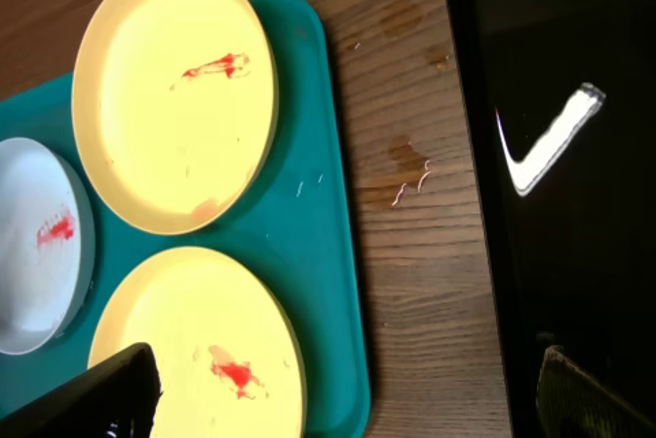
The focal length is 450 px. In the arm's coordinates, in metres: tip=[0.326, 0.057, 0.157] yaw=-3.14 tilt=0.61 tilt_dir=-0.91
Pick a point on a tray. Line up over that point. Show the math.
Tray: at (282, 230)
Spot straight below the gripper: (463, 280)
Offset right in the image ≈ -0.116 m
Offset up in the image ≈ 0.026 m
Image right, in the arm's axes = (cos(yaw), sin(yaw)) = (cos(-3.14), sin(-3.14)) = (-1.000, -0.002)
Image up, in the arm's axes = (-sin(yaw), cos(yaw)) = (0.002, -1.000)
Move = offset right × image right + offset up × image up = -0.116 × (-1.000, -0.002) + 0.026 × (0.002, -1.000) = (0.116, -0.026) m
Target = tip + move = (0.326, 0.057) + (0.116, -0.026) = (0.442, 0.031) m
Distance to move = √(0.116² + (-0.026)²) = 0.119 m
Lined up before moving (within 0.02 m)? 0.119 ≥ 0.02, so no
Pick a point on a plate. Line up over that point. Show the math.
Plate: at (190, 304)
Spot straight below the gripper: (463, 280)
Offset right in the image ≈ -0.186 m
Offset up in the image ≈ -0.027 m
Image right, in the arm's axes = (cos(yaw), sin(yaw)) = (cos(-3.14), sin(-3.14)) = (-1.000, -0.002)
Image up, in the arm's axes = (-sin(yaw), cos(yaw)) = (0.002, -1.000)
Move = offset right × image right + offset up × image up = -0.186 × (-1.000, -0.002) + (-0.027) × (0.002, -1.000) = (0.186, 0.027) m
Target = tip + move = (0.326, 0.057) + (0.186, 0.027) = (0.512, 0.084) m
Distance to move = √(0.186² + 0.027²) = 0.188 m
Lined up before moving (within 0.02 m)? 0.188 ≥ 0.02, so no
